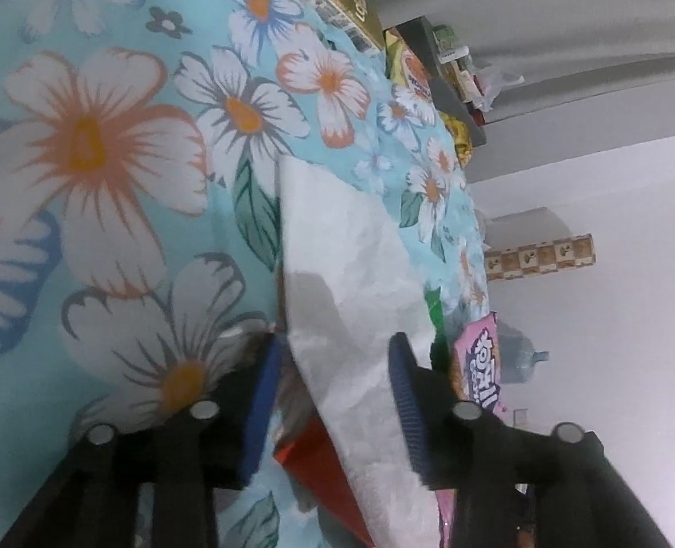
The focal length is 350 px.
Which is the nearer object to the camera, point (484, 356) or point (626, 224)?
point (484, 356)

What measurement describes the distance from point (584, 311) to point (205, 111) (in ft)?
6.49

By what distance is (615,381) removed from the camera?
4.478 ft

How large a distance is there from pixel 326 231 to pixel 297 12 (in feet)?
0.42

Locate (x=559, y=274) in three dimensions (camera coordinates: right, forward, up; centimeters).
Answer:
(119.6, 162.0, -1.4)

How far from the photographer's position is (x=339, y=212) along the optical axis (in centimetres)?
15.1

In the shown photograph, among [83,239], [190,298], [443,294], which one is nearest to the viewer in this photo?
[83,239]

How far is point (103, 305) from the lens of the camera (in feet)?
0.23

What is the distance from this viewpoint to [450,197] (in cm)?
31.1

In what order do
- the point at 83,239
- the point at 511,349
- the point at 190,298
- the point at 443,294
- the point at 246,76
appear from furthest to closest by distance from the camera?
1. the point at 511,349
2. the point at 443,294
3. the point at 246,76
4. the point at 190,298
5. the point at 83,239

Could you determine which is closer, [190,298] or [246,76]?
[190,298]

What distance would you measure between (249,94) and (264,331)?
0.291 ft

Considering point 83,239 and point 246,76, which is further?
point 246,76

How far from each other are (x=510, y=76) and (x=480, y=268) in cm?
118.4

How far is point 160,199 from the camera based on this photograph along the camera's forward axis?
8.6cm

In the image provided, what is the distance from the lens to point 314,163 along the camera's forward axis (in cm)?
14.8

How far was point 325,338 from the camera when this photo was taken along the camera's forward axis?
12.9 centimetres

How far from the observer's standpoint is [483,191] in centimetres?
154.0

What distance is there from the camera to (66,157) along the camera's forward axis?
0.06m

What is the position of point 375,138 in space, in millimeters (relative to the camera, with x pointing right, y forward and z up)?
(23, 199, 81)

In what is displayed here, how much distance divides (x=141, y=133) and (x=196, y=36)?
1.96 inches

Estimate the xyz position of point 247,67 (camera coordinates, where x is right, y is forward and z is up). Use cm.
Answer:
(-3.6, 12.0, 8.3)

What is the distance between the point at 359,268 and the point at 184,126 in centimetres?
9.4
